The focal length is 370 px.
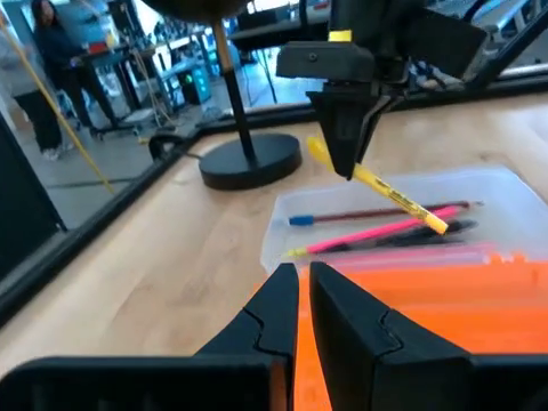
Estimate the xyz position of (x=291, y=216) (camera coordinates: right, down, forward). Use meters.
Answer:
(0.019, 0.012, 0.403)

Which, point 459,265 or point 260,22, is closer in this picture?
point 459,265

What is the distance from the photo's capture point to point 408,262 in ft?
0.900

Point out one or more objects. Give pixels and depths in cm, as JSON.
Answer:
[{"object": "yellow pen", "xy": [388, 194], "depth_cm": 31.1}]

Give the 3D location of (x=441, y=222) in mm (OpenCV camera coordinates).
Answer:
(142, 14, 317)

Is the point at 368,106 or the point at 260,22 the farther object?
the point at 260,22

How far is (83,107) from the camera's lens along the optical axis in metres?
4.015

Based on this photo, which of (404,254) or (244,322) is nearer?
(244,322)

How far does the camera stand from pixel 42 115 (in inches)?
140.73

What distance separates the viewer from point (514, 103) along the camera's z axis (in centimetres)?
58.5

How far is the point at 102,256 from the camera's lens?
425mm

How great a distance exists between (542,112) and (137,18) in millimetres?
4303

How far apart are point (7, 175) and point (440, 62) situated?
99.81 inches

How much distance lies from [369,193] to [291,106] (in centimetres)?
43.7

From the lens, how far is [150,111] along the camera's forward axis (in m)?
4.260

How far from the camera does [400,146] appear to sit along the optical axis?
0.529 meters

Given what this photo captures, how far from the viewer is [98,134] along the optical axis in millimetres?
4234

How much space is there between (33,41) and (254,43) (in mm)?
3453
